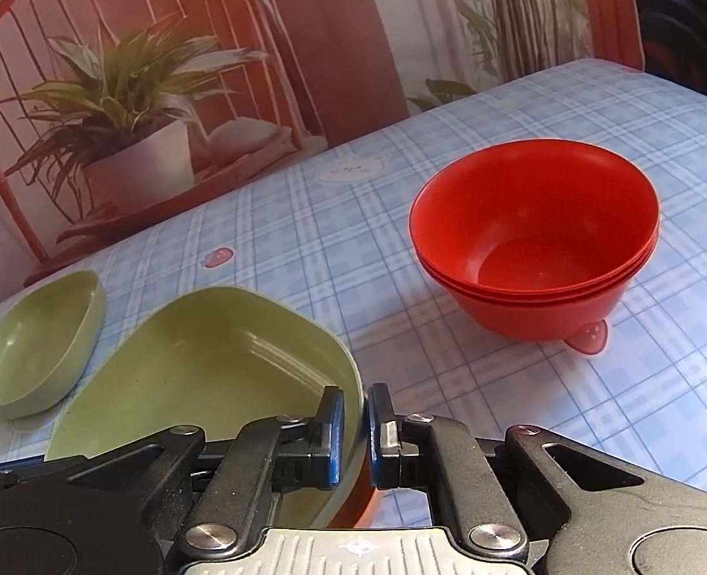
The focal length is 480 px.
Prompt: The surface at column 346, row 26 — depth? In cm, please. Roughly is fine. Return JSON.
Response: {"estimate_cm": 50}

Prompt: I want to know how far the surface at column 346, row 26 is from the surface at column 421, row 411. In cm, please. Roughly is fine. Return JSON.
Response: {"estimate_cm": 46}

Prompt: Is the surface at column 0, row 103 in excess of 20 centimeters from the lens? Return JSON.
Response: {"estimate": true}

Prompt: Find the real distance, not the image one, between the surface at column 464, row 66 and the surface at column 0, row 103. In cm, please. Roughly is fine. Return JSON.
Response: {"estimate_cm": 58}

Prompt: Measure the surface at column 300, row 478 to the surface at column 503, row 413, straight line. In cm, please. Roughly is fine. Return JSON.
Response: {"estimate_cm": 13}

